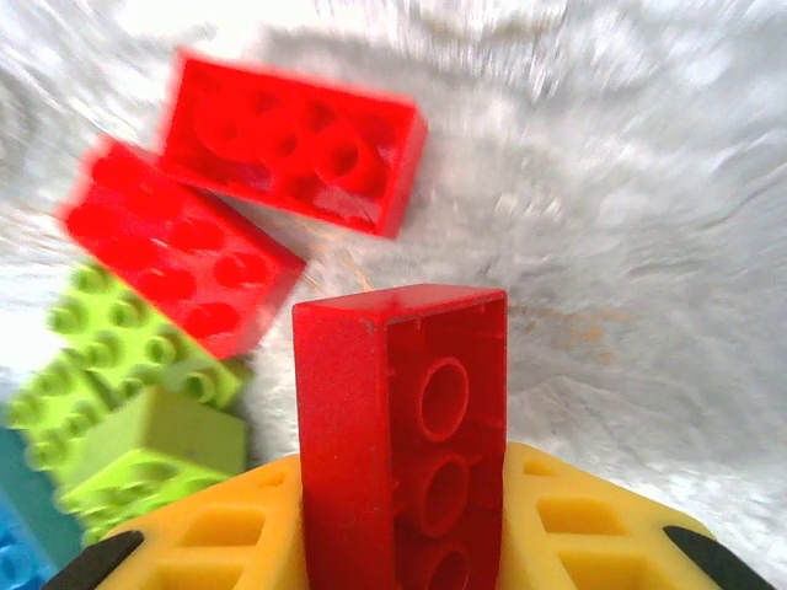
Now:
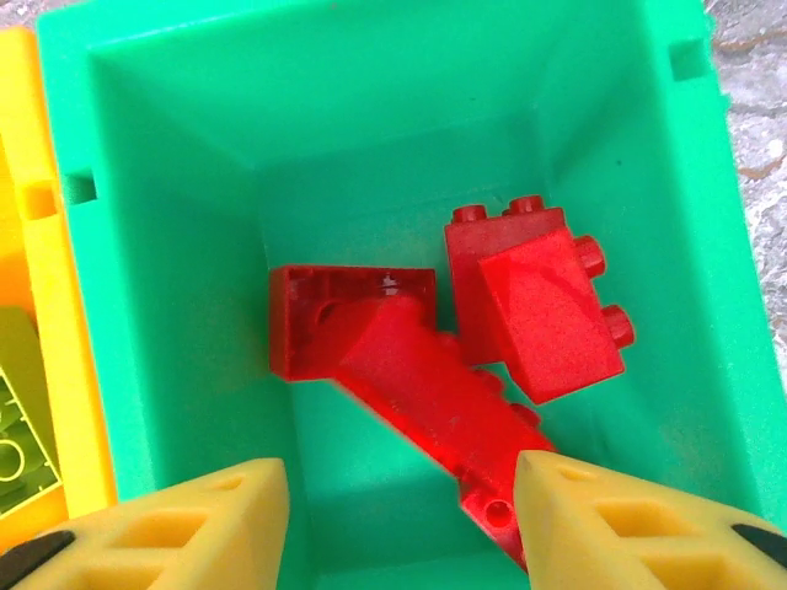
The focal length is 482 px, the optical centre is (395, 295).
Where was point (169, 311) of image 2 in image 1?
out of view
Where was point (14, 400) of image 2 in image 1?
out of view
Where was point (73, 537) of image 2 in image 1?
on the gripper
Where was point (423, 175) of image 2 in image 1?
out of view
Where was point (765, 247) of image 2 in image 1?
out of view
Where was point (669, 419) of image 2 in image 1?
out of view
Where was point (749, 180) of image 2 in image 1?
out of view
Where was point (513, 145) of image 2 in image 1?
out of view
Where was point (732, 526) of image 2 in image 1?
on the gripper
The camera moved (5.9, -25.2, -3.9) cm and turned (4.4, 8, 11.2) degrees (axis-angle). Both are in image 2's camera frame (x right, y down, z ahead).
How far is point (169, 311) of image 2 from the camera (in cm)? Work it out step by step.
Same point in image 1: out of view, so can't triangulate
Depth ≈ 9.9 cm
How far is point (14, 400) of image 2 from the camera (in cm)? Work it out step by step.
Same point in image 1: out of view, so can't triangulate
Depth ≈ 15.1 cm
